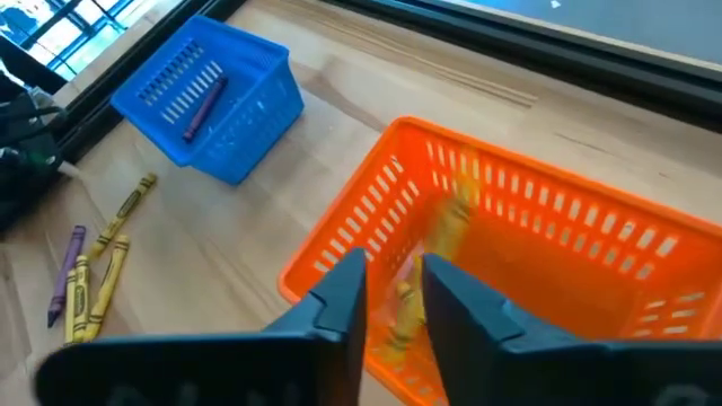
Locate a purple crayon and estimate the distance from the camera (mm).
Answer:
(205, 108), 357 mm

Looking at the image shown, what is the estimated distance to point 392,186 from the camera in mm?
204

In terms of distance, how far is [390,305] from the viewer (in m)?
0.21

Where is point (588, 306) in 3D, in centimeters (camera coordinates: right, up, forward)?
(10.8, -4.9, 17.6)

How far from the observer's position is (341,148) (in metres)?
0.28

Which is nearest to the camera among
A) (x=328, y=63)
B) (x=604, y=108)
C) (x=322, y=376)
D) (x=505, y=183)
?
(x=322, y=376)

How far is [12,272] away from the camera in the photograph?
35.1 centimetres

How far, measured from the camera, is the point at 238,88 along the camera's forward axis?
35.7 cm

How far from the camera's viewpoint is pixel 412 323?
0.652 ft

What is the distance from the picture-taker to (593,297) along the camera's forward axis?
177 mm

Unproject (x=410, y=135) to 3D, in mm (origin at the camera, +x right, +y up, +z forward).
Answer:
(23, 37, 197)

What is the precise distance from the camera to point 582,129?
0.22 meters

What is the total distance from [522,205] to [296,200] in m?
0.16

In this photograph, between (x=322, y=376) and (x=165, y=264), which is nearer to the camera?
(x=322, y=376)

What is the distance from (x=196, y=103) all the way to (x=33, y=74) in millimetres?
1026

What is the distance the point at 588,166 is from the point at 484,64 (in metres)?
0.11

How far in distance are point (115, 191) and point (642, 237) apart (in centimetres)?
41.4

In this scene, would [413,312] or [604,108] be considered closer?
[413,312]

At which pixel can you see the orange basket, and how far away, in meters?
(542, 248), 0.193 meters
